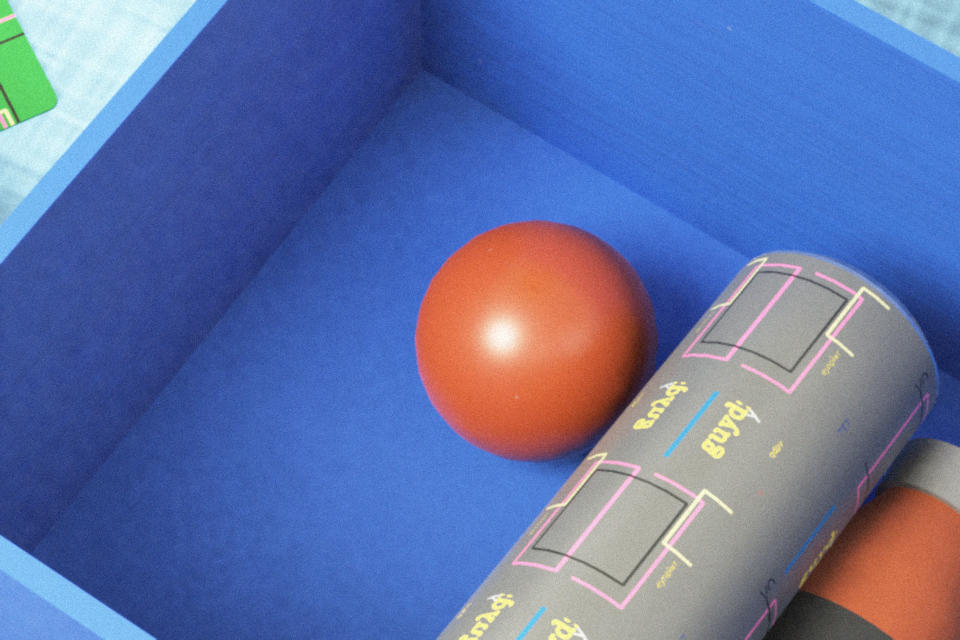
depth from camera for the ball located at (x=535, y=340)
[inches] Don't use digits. Twenty-two inches
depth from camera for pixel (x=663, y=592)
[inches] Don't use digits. Twenty inches
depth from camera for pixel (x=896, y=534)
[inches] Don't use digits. Twenty-two inches
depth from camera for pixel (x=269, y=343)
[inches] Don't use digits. Twenty-five inches
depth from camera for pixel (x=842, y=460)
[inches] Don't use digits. Twenty-one inches
